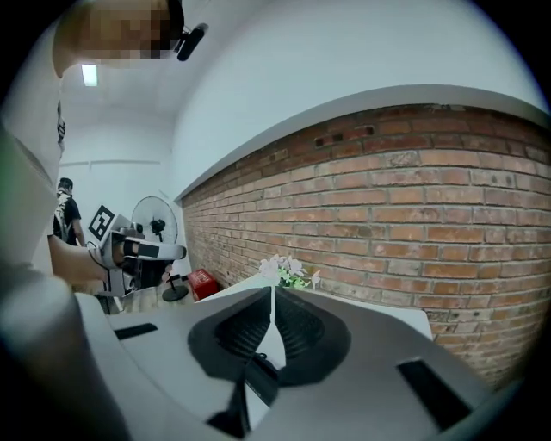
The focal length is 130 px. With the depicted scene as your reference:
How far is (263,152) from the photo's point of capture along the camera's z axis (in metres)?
0.65

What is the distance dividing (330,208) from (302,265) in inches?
10.92

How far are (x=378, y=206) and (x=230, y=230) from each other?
0.88m

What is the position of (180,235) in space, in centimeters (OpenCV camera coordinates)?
(-162.9, 19.8, 196.8)

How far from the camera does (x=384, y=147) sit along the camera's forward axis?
0.31m

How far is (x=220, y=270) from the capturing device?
1.14m

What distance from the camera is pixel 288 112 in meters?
0.36

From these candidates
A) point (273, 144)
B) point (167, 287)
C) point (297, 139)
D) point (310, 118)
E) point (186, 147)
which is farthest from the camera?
point (167, 287)

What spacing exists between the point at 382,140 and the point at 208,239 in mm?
1448

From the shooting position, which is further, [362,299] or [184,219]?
[184,219]

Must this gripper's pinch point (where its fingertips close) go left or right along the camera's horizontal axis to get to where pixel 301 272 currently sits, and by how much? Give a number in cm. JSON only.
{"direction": "right", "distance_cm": 10.4}

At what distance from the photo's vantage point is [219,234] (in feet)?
3.50

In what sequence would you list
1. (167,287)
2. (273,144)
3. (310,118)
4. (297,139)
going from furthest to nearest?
1. (167,287)
2. (273,144)
3. (297,139)
4. (310,118)

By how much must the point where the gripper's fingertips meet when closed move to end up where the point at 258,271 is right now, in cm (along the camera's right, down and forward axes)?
(-8.9, 24.1, 66.4)

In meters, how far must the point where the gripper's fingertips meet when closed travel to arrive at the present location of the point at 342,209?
0.42

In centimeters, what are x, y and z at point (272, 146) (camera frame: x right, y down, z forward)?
(-0.9, -39.1, 60.0)

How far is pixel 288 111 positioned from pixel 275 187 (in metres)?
0.33

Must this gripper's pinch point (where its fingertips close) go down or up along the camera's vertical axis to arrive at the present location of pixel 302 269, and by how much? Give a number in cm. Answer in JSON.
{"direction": "down", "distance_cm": 10.6}

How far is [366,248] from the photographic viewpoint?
0.39 meters

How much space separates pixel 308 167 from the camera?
497 millimetres

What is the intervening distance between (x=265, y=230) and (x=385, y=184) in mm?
562

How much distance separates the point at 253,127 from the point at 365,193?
511 millimetres

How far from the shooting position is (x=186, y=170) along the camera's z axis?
3.730 feet

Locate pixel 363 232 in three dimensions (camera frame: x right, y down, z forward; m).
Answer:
(0.305, 0.030, 0.391)

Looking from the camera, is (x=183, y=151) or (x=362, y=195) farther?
(x=183, y=151)

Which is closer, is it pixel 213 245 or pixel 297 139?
pixel 297 139

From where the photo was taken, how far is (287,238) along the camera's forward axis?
1.971 ft
